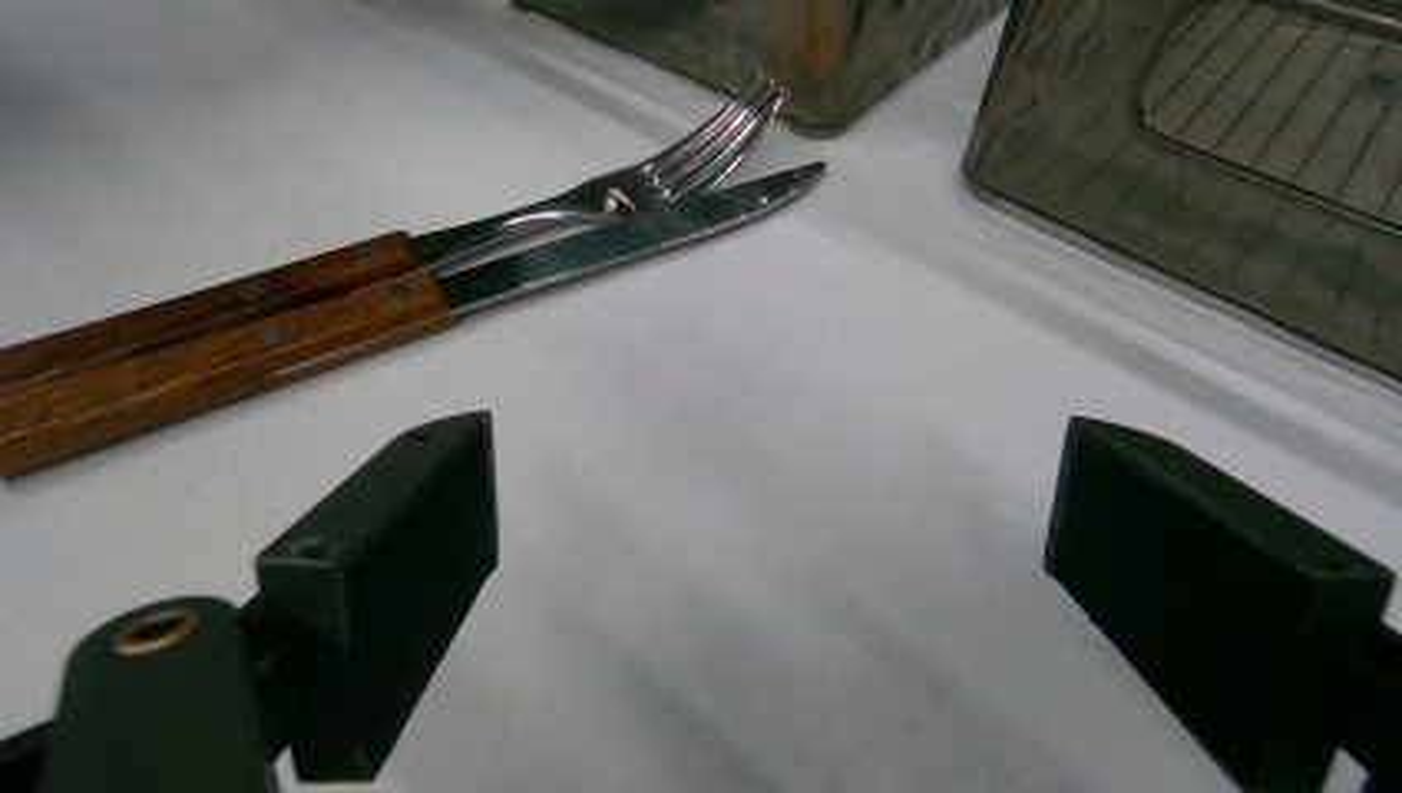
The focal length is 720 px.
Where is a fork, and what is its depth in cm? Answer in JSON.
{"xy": [699, 160], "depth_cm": 19.8}
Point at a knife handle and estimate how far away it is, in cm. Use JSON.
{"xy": [71, 411], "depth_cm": 14.4}
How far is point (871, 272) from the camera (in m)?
0.177
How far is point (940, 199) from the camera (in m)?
0.193
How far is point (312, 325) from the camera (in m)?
0.158
